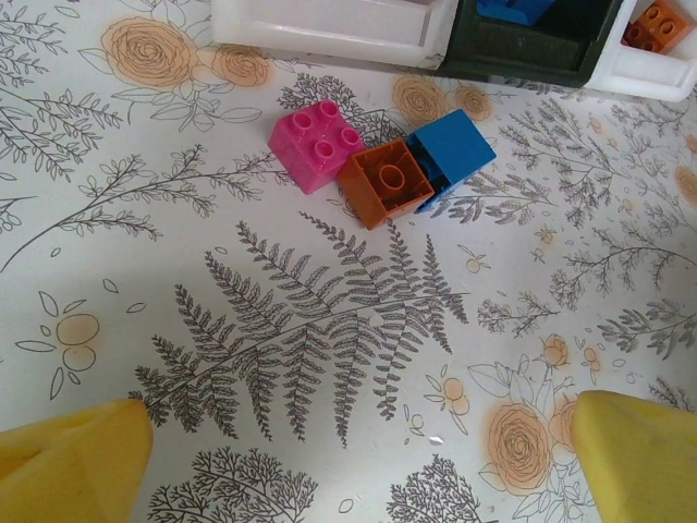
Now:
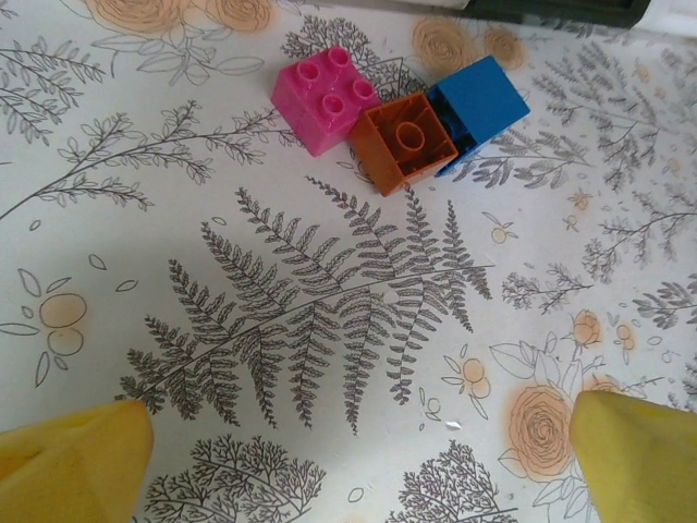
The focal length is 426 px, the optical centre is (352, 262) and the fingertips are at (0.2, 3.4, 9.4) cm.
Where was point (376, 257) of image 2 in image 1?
[362, 284]
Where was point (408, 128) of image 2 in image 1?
[390, 169]
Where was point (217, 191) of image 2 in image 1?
[219, 224]
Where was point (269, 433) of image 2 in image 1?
[265, 445]
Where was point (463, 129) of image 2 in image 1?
[438, 171]
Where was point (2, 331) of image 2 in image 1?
[22, 348]
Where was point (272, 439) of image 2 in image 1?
[268, 451]
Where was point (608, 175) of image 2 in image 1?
[569, 213]
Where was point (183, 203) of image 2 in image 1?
[189, 234]
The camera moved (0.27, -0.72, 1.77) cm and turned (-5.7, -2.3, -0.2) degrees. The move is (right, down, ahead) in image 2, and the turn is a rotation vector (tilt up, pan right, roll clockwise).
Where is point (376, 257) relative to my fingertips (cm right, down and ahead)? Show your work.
In image 1: (362, 284)
Lens distortion: small
Without the rotation = (362, 284) rotated by (5.7, 2.3, 0.2) degrees = (379, 242)
Parallax in y = 242 − 257 = -15 px
Pixels from centre = 242 − 262 = -20 px
Depth = (focal length × move down − pixels from centre × move ahead) / parallax = (426 × (-0.72) − (-20) × 1.77) / (-15) = (-306.72 − (-35.4)) / (-15) = -271.32 / (-15) = 18.1 cm
Right of the camera = (x − centre x) × depth / focal length = (376 − 352) × 18.1 / 426 = 1.0 cm
Down from the camera = (y − centre y) × depth / focal length = (257 − 262) × 18.1 / 426 = -0.2 cm
Offset = (right, down, depth) − fingertips = (1.0, -0.2, 18.1) − (0.2, 3.4, 9.4) = (0.8, -3.6, 8.7) cm
Between the fingers? no
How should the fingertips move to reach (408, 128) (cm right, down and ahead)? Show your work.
In image 1: (390, 169)
Lens distortion: small
Without the rotation = (390, 169) rotated by (5.7, 2.3, 0.2) degrees = (409, 123)
Parallax in y = 123 − 128 = -5 px, too small to triangulate
Estimated depth ≈ 17.6 cm
Right of the camera = (x − centre x) × depth / focal length = (408 − 352) × 17.6 / 426 = 2.3 cm
Down from the camera = (y − centre y) × depth / focal length = (128 − 262) × 17.6 / 426 = -5.5 cm
Offset = (right, down, depth) − fingertips = (2.3, -5.5, 17.6) − (0.2, 3.4, 9.4) = (2.1, -8.9, 8.2) cm
Between the fingers? no
